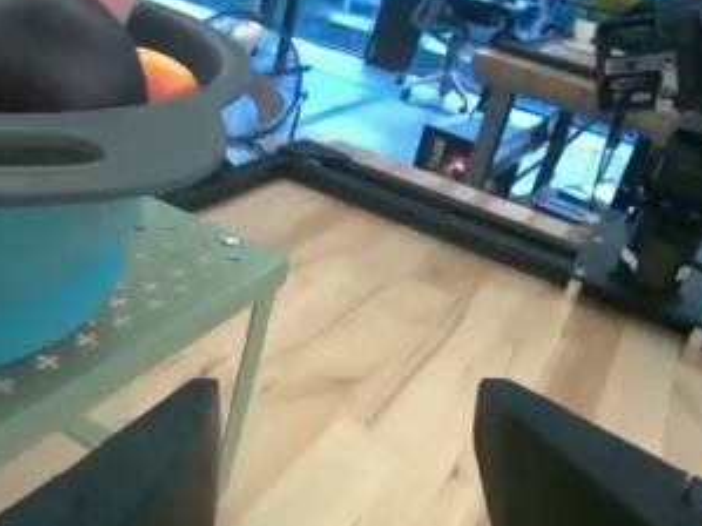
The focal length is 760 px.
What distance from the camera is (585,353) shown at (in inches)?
23.87

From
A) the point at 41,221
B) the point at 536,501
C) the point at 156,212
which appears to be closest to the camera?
the point at 536,501

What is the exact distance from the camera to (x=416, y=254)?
2.317ft

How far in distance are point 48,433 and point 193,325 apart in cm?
6.9

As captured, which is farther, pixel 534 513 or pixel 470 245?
pixel 470 245

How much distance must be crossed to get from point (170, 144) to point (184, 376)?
328 mm

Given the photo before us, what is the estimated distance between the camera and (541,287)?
70.4 cm

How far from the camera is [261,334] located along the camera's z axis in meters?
0.313

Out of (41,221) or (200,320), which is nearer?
(41,221)

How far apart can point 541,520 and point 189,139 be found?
0.097 metres

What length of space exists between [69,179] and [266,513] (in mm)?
282

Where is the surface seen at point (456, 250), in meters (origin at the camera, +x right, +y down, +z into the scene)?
(0.099, -0.012, 0.741)

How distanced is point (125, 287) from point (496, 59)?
1.849 meters

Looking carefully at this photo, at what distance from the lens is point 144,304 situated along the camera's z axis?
0.254 meters

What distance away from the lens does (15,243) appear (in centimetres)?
15.3

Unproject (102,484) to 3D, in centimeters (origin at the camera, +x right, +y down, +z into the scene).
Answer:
(-2.3, 2.1, 6.9)

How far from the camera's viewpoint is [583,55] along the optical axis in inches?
81.06

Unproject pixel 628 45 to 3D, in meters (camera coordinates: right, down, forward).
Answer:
(0.170, -0.134, 0.486)

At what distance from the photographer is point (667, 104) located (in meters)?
0.479

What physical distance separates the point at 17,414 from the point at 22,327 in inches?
0.96

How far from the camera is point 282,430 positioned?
42.9cm

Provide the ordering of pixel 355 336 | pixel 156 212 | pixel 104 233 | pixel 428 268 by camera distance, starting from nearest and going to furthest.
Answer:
pixel 104 233
pixel 156 212
pixel 355 336
pixel 428 268

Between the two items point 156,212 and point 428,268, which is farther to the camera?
point 428,268
